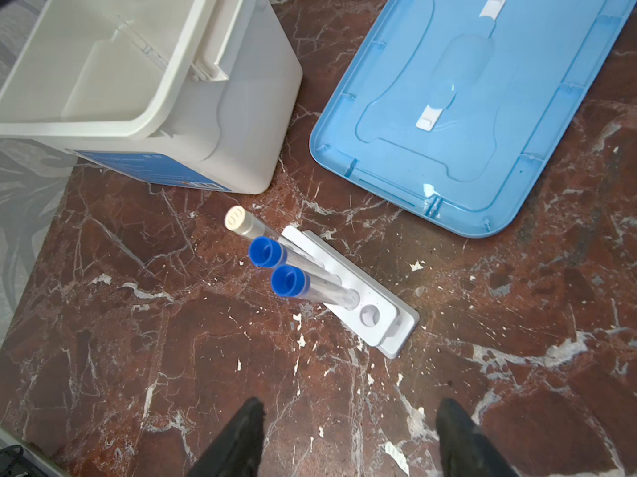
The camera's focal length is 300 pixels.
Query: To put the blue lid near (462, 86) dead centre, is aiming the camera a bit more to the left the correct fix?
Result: no
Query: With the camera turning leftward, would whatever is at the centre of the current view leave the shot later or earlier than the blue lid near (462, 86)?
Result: later
